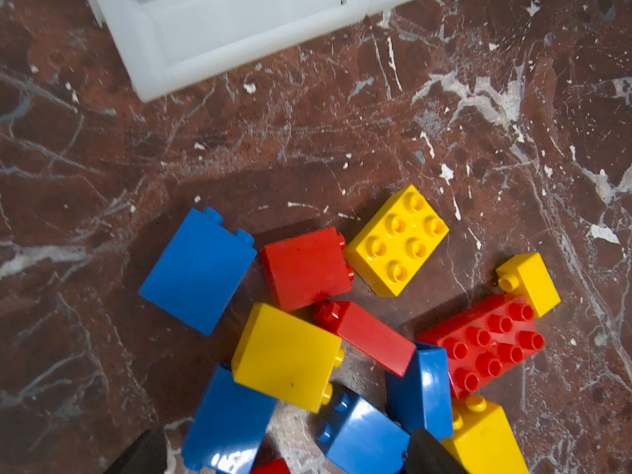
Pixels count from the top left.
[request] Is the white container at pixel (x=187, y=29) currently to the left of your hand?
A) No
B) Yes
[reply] B) Yes
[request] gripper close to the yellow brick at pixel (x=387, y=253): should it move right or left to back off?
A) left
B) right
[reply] A) left
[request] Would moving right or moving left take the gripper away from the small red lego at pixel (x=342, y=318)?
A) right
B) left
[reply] B) left
